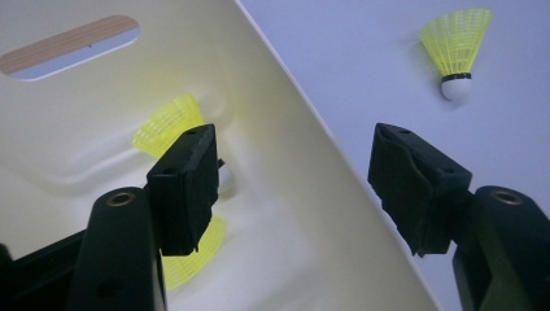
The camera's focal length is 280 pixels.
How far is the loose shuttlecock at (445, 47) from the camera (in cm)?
27.5
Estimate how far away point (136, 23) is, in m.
0.188
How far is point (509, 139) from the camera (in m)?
0.294
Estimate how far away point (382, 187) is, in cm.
10.0
